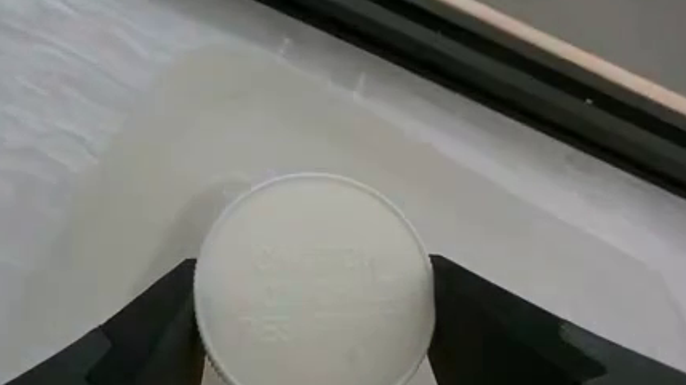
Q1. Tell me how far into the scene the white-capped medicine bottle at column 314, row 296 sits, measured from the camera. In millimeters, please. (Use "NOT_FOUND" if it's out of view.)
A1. Around 104 millimetres

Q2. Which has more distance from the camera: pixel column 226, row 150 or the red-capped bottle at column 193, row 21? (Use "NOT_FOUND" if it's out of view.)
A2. NOT_FOUND

